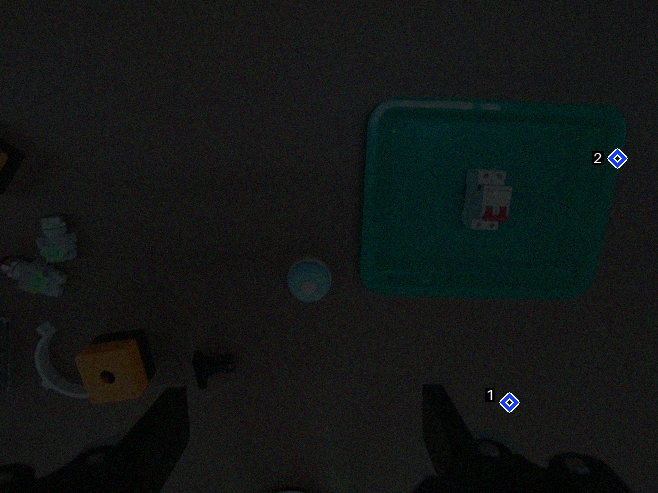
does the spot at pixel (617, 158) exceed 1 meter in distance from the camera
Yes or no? no
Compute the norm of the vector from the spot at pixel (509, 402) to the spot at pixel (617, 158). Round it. 0.41 meters
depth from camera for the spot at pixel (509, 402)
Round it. 0.65 meters
